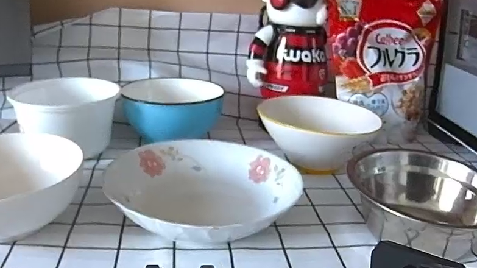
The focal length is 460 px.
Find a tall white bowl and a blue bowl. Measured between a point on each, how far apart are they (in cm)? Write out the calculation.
Tall white bowl: pixel (64, 113), depth ~ 52.5 cm
Blue bowl: pixel (172, 115), depth ~ 55.9 cm
Gap in the image plane ~ 12.7 cm
Depth gap = 55.9 - 52.5 = 3.4 cm
Straight-line distance = sqrt(gap in the image plane**2 + depth gap**2) = sqrt(12.7**2 + 3.4**2) = 13.1 cm
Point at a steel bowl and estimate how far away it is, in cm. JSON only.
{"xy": [427, 199], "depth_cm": 43.0}
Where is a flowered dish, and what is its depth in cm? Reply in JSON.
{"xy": [201, 188], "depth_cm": 49.1}
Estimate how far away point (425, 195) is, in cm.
43.1
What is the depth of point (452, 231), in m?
0.319
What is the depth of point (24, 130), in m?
0.551
